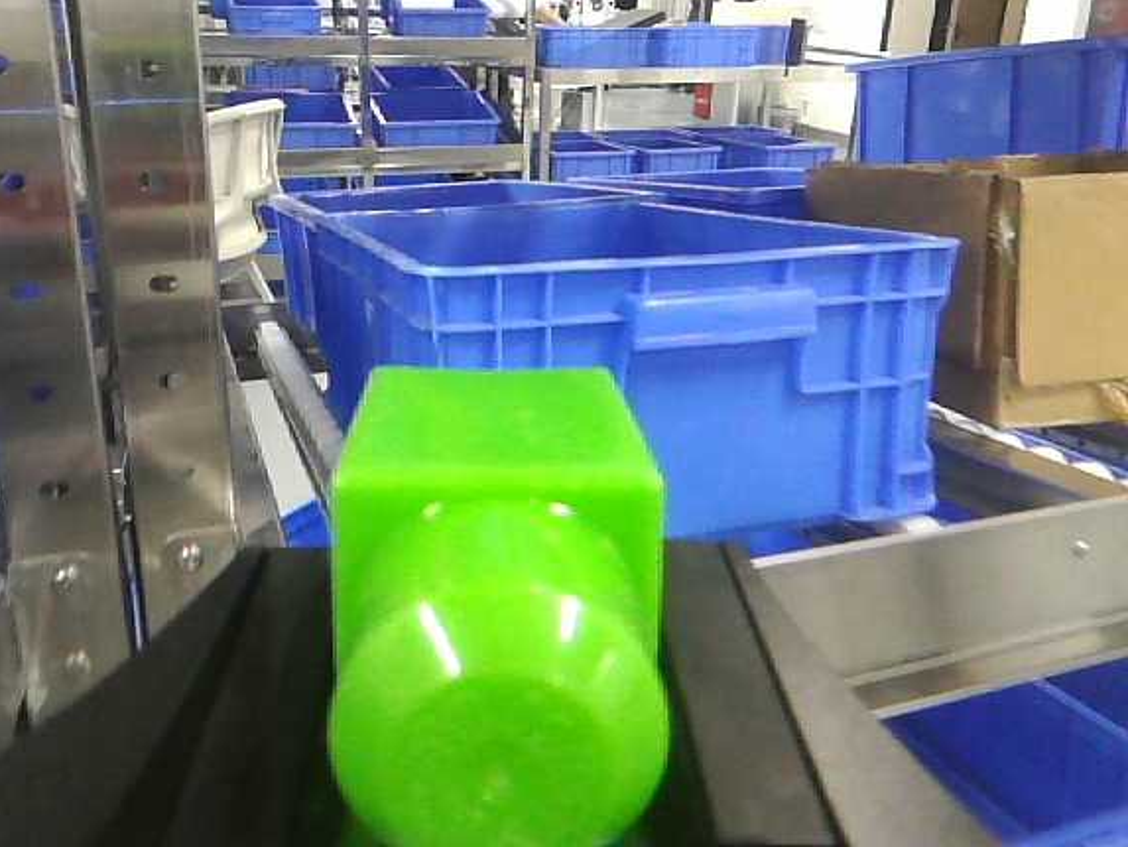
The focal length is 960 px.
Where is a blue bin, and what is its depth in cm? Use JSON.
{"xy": [766, 345], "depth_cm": 53.0}
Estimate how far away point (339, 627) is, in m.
0.087
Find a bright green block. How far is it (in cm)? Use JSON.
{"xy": [501, 717], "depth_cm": 7.6}
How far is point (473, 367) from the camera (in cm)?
49.4
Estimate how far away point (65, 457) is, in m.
0.473
